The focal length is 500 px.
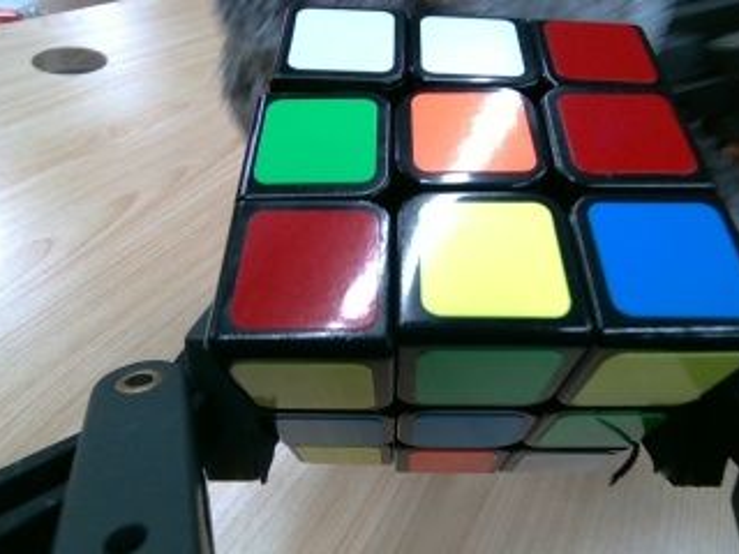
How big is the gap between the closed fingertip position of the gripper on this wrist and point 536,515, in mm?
122

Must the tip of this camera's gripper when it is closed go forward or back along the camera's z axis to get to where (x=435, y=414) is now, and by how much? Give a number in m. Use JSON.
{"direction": "back", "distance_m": 0.033}

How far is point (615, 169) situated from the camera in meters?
0.069

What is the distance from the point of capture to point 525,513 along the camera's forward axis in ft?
0.599

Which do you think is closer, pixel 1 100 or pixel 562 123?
pixel 562 123

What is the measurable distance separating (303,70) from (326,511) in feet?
0.489

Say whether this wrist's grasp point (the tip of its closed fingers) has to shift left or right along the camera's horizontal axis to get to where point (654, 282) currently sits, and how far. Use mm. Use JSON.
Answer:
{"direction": "right", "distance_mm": 20}

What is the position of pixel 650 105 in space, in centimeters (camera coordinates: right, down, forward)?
(4.3, -2.6, 7.5)

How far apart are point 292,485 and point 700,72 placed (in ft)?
0.568

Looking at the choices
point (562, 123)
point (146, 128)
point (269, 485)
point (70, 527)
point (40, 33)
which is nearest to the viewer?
point (70, 527)

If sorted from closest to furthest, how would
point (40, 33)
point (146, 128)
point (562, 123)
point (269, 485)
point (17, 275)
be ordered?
point (562, 123)
point (269, 485)
point (17, 275)
point (146, 128)
point (40, 33)

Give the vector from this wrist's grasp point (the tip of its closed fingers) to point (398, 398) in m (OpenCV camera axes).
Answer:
(-0.011, 0.016, -0.038)

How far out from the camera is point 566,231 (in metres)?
0.064

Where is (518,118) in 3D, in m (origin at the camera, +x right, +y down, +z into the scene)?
(0.023, -0.024, 0.075)

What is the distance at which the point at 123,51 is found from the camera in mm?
407

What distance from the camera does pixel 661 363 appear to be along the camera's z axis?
0.061m

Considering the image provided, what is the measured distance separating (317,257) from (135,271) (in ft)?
0.680

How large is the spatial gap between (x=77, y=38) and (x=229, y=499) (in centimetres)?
40.8

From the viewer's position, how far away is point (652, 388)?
0.068m

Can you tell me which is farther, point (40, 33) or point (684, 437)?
point (40, 33)

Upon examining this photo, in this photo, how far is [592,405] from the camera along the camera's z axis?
7.4 centimetres

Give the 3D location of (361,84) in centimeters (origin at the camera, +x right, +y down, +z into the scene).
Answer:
(-0.1, -3.1, 7.9)

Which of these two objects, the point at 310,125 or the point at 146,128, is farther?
the point at 146,128

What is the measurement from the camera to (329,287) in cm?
6.2

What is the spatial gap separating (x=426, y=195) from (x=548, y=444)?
5.2cm

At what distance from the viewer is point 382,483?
185mm

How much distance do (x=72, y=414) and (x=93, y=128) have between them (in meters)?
0.209
